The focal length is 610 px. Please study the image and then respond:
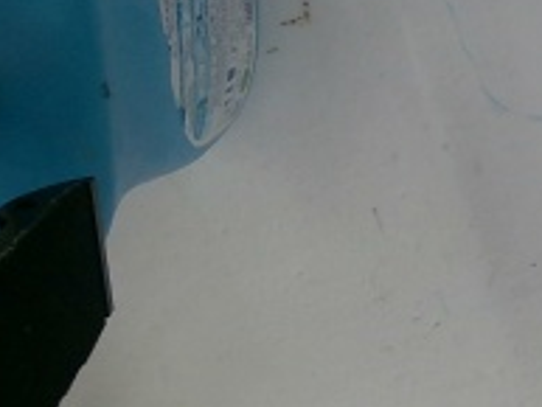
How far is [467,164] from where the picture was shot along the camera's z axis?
0.26 meters

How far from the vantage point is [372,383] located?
0.31m

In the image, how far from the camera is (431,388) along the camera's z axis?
304 millimetres

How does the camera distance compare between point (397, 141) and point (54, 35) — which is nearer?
point (54, 35)

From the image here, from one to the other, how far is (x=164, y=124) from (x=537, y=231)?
0.18m

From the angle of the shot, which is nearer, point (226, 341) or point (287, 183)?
point (287, 183)

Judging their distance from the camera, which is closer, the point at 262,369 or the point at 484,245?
the point at 484,245

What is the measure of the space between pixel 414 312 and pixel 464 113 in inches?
3.89

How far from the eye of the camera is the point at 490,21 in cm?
24.2

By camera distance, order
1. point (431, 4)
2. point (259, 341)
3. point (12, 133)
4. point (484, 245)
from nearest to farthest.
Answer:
point (12, 133) → point (431, 4) → point (484, 245) → point (259, 341)

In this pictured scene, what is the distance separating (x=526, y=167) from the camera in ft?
0.85

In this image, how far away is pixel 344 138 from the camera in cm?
26.9

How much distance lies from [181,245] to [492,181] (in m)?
0.15

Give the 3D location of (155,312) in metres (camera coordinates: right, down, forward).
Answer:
(-0.056, 0.054, 0.314)

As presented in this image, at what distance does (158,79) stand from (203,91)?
0.04 m

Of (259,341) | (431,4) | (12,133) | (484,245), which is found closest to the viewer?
(12,133)

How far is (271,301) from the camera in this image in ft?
0.99

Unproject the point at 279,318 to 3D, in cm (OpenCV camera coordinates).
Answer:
(0.5, 5.6, 30.4)

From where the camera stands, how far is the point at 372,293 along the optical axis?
29.2cm

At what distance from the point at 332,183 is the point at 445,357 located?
0.341 feet

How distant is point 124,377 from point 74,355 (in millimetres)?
253

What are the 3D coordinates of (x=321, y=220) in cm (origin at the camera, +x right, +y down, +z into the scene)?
(2.4, 0.8, 28.4)

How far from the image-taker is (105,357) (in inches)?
12.92
